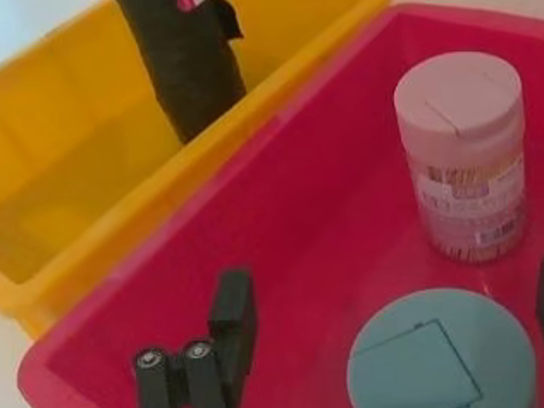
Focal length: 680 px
Input: How much farther from the camera is the surface at [143, 71] than the surface at [383, 9] in centimeters? Return JSON.
Output: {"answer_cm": 11}
Input: Quick one: depth of the surface at [314, 147] in centimeters? Return JSON.
Output: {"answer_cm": 31}
Input: The surface at [73, 372] and the surface at [4, 136]: which is further from the camera? Return JSON.
Output: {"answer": "surface at [4, 136]"}
Input: What is the depth value of the surface at [257, 18] in centimeters? Return JSON.
Output: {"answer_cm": 43}
Input: What's the length of the vector from the surface at [4, 136] to the surface at [73, 372] in centimeters? Return JSON.
Output: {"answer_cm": 21}
Input: Please compute the straight-line distance between the surface at [314, 147] and the surface at [136, 61]. (in centimeters) Return JSON.
Output: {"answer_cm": 19}
